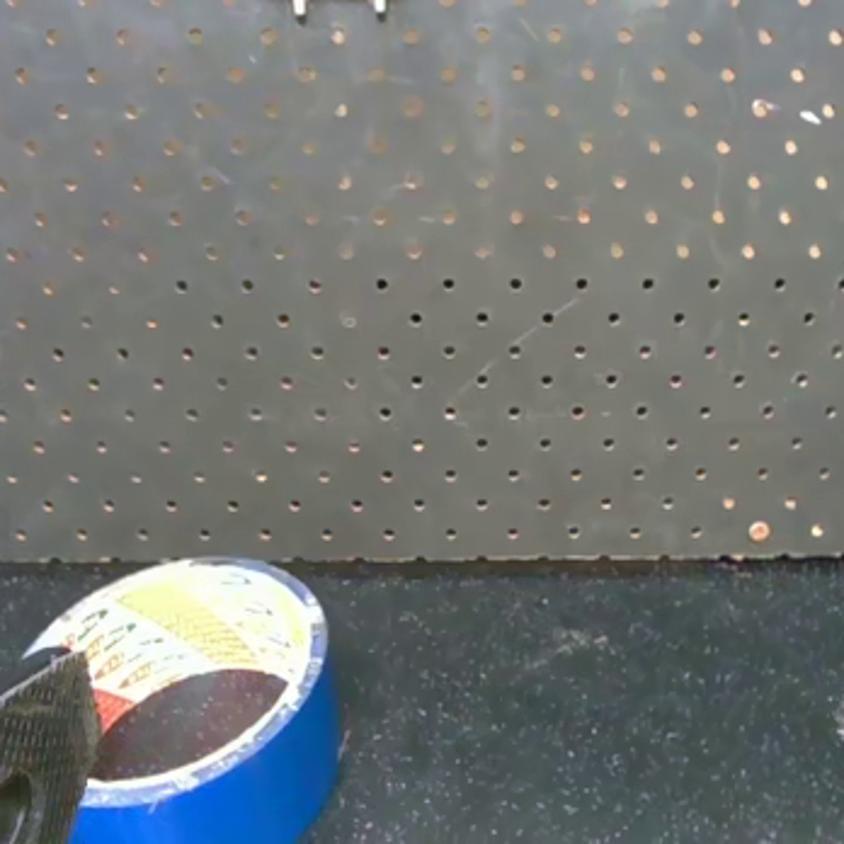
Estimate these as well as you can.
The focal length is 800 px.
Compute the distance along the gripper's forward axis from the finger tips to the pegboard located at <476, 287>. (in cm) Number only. 21.8
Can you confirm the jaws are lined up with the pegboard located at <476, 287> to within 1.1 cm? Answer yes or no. no
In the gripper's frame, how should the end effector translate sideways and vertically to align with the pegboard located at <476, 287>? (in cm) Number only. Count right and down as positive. -0.2, 2.8
